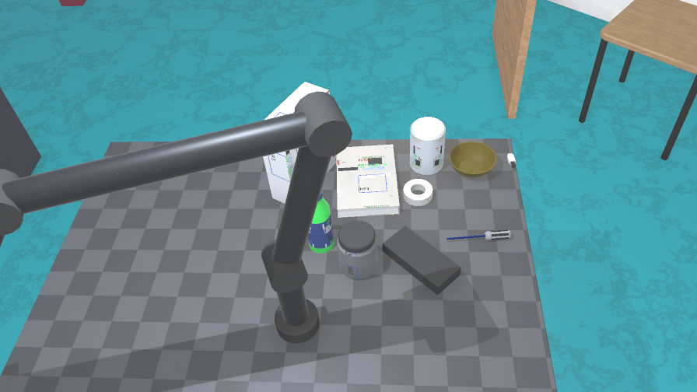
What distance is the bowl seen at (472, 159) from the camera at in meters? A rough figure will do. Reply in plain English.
Close to 1.4 metres.
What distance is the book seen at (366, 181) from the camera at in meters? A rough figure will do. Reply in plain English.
Close to 1.3 metres.
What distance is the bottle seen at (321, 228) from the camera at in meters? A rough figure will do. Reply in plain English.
Close to 1.2 metres.
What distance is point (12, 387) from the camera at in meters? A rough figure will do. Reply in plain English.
Close to 1.1 metres.
